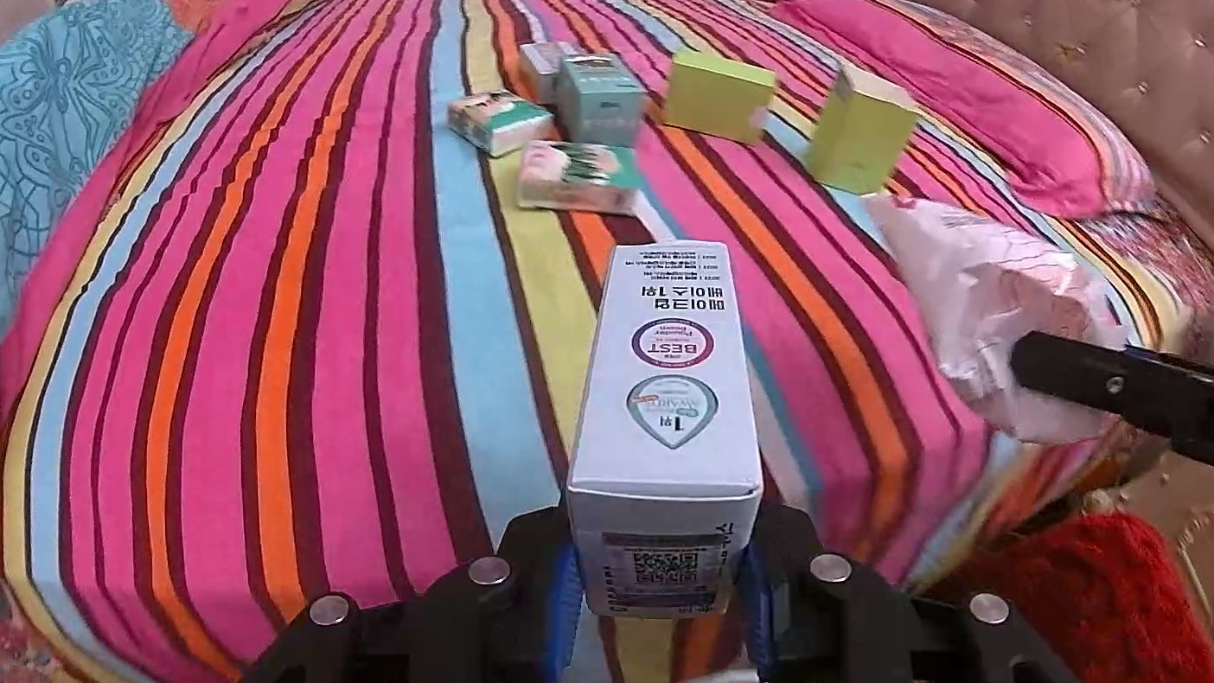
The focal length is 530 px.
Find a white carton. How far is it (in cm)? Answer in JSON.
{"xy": [665, 487], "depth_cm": 7.7}
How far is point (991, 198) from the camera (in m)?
0.443
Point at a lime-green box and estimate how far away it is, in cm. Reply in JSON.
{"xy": [718, 97], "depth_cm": 37.6}
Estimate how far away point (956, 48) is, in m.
0.640
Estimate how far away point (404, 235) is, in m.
0.267
